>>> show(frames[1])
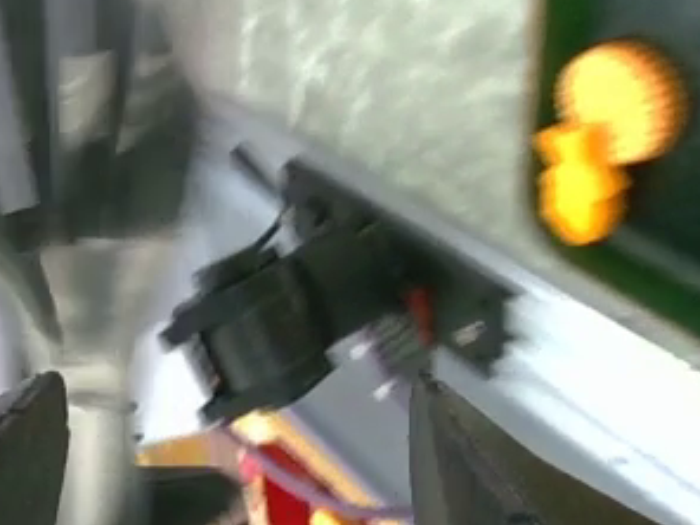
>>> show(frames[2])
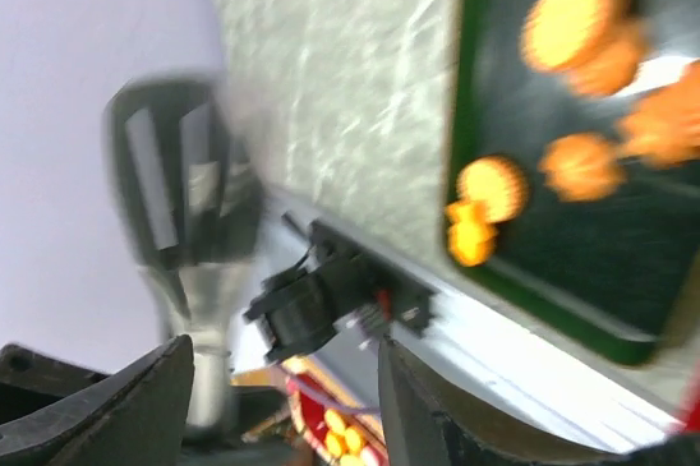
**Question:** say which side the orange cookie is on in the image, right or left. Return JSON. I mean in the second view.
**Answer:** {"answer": "right"}

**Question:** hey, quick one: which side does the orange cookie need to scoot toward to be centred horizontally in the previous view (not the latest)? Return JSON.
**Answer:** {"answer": "left"}

